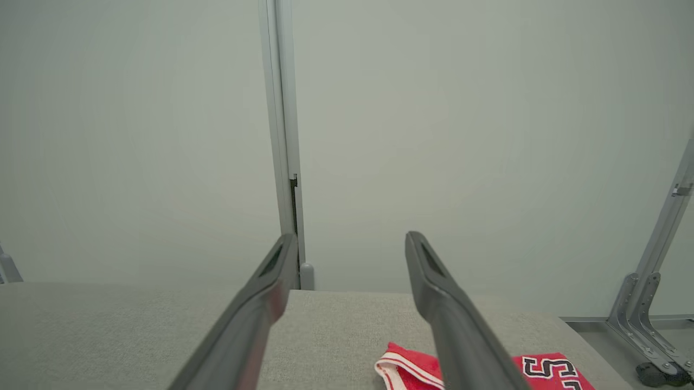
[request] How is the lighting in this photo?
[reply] Soft and even
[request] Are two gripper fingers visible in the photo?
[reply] Yes, two grey gripper fingers are visible.
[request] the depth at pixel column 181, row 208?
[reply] 72.4 cm
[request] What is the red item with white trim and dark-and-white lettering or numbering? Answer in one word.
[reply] Jersey
